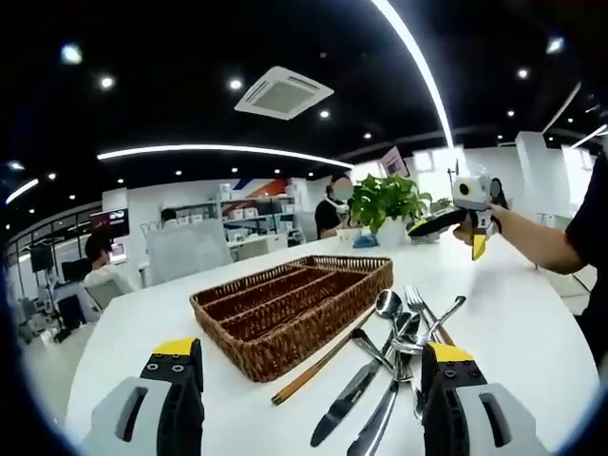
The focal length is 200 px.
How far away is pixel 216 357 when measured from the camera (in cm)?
21.2

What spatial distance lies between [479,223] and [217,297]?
0.514 metres

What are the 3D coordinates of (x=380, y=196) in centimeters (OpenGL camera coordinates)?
(26.2, 19.3, -74.9)

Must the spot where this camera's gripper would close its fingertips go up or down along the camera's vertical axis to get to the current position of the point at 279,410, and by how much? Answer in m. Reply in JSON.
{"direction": "down", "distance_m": 0.094}

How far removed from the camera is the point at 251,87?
1.512m

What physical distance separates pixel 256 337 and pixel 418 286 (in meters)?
0.312

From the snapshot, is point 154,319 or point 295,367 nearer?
point 295,367

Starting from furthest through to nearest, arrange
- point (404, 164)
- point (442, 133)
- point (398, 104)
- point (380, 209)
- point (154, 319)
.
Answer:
1. point (442, 133)
2. point (398, 104)
3. point (404, 164)
4. point (380, 209)
5. point (154, 319)

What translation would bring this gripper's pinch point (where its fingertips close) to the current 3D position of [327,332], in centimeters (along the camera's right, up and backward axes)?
(1.9, -6.0, -11.1)

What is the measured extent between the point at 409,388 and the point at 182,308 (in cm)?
48.6

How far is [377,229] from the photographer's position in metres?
0.798

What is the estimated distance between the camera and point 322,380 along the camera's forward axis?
16.7 cm

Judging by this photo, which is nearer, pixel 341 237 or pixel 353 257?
pixel 353 257

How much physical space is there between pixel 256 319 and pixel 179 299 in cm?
37.1

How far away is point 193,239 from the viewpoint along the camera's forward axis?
2.960 ft

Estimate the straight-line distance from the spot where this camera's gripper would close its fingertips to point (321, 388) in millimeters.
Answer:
92

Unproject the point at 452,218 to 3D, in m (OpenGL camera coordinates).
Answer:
(0.259, 0.050, -0.309)

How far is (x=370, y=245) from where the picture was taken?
2.861ft

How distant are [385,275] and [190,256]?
0.914m

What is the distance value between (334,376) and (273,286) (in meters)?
0.237

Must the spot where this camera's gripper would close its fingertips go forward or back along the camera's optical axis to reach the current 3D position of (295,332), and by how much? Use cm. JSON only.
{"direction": "forward", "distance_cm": 7.5}

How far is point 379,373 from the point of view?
0.161 m

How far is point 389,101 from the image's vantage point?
2.313 m

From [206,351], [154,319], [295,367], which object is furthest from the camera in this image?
[154,319]

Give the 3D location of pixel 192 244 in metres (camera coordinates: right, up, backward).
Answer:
(-0.623, 0.002, -0.893)

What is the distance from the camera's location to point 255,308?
260mm
